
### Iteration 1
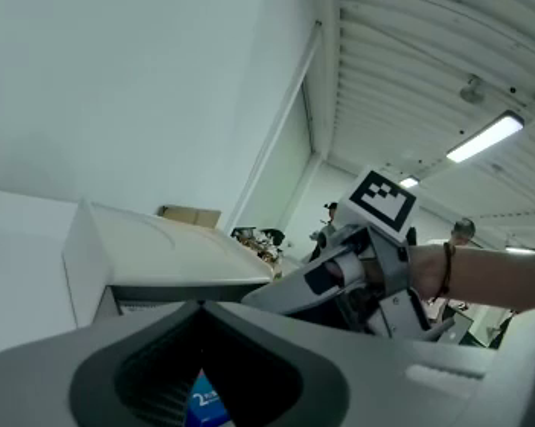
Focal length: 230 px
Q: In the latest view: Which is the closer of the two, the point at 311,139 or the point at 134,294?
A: The point at 134,294

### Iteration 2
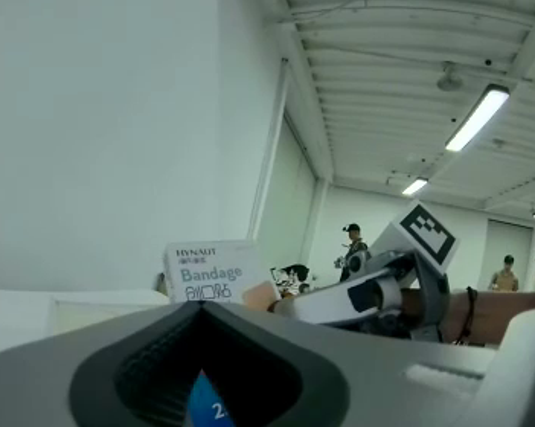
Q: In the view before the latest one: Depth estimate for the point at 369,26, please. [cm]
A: 163.2cm
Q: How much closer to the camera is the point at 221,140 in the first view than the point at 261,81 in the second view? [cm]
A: 39.0cm
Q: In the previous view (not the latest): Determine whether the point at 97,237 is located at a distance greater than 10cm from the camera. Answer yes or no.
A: Yes
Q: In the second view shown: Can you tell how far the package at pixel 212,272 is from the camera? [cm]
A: 17.3cm
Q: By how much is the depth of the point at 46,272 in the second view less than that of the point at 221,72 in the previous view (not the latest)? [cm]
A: 38.4cm
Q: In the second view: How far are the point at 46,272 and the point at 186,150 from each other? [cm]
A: 67.8cm
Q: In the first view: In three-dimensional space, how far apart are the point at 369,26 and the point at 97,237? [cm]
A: 241.9cm
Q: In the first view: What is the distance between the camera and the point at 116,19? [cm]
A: 33.6cm
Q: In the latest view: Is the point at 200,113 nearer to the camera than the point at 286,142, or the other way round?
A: The point at 200,113
